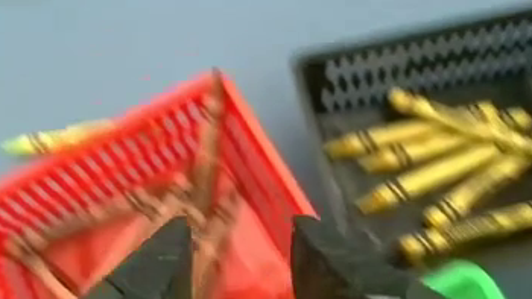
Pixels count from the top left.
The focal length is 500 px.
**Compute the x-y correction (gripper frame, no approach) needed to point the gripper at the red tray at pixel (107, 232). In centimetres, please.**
Left: 5.9 cm and down: 7.6 cm

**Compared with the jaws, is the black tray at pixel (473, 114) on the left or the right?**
Right

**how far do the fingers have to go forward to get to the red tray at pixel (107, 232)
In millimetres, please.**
142 mm

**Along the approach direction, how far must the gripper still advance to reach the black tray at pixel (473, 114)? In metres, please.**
0.159 m

